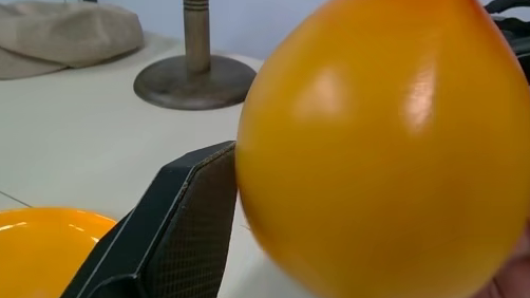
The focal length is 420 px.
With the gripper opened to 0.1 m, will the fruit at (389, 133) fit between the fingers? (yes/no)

yes

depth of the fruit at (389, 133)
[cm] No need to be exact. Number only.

8

